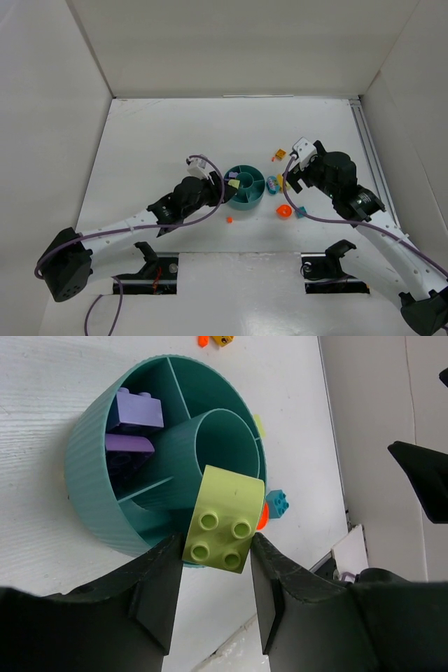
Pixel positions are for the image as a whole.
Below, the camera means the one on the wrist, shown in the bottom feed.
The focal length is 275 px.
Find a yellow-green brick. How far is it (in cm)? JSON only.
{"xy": [220, 525], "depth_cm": 13.4}
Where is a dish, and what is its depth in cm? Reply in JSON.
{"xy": [91, 476], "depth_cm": 15.4}
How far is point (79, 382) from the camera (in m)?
0.226
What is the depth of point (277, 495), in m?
0.400
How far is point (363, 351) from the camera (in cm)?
60.6
